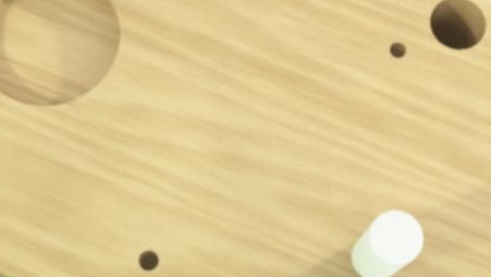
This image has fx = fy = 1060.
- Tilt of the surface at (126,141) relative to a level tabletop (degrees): 0
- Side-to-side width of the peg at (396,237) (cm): 1.2
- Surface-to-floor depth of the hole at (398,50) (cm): 0.6
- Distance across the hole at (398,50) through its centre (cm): 0.5
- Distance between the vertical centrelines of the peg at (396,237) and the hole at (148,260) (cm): 6.1
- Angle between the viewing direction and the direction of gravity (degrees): 14
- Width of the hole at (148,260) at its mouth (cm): 0.6
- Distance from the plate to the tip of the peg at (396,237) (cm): 3.7
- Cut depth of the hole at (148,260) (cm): 0.8
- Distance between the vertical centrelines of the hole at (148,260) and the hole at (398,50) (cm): 9.2
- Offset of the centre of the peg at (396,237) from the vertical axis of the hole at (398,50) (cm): 5.9
